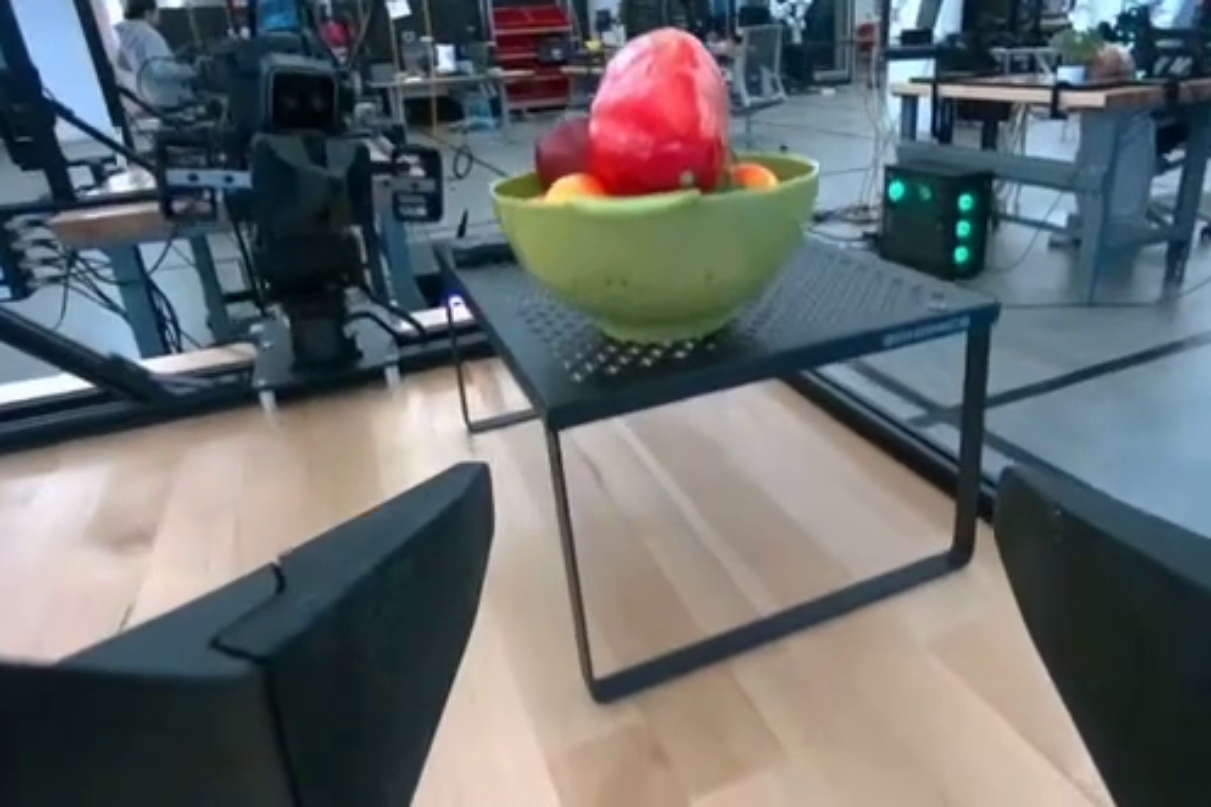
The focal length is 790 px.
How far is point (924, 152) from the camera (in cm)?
379.7
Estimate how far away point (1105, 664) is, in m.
0.084
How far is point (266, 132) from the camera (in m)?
0.543
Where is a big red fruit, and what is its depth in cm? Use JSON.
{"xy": [663, 106], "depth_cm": 30.8}
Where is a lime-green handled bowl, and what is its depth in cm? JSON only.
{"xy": [659, 262], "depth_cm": 30.9}
